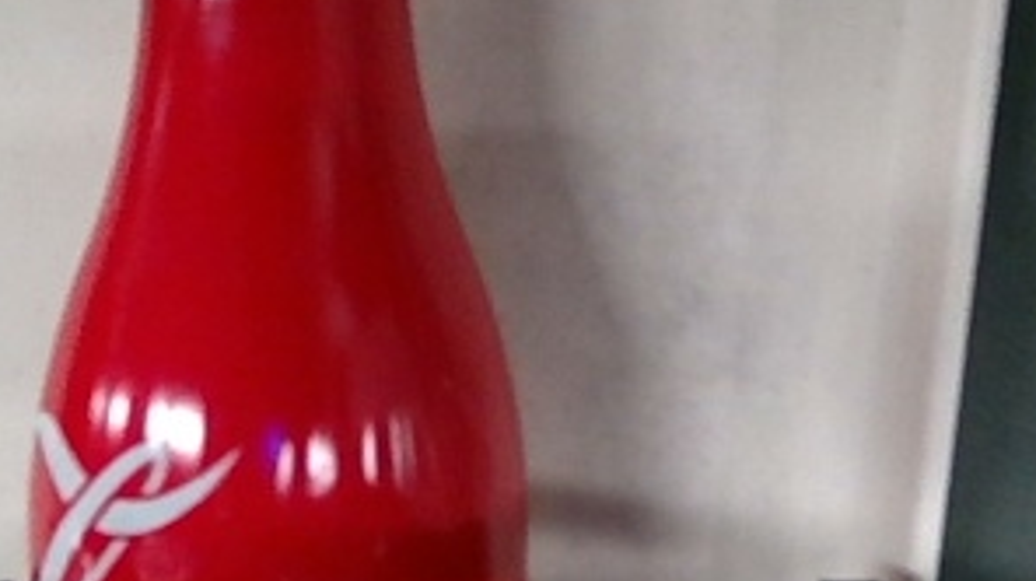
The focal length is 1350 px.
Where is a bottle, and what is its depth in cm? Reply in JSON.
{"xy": [285, 495], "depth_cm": 12.7}
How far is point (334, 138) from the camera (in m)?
0.14
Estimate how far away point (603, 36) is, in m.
0.18
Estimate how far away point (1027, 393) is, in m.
0.17
